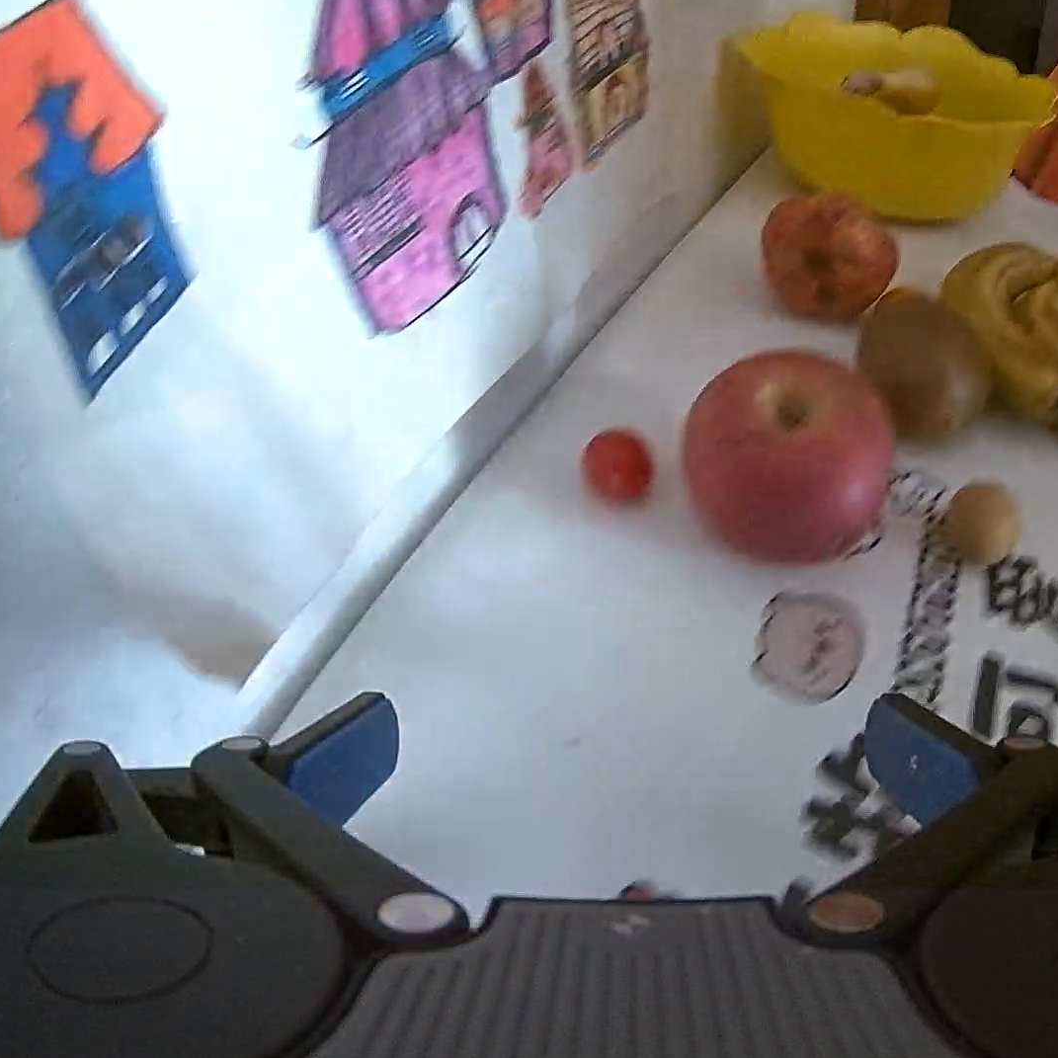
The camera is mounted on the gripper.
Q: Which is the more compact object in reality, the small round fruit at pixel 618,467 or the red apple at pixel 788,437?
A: small round fruit
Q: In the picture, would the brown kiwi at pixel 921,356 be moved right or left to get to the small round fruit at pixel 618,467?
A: left
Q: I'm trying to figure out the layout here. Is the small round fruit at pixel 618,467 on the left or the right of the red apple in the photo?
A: left
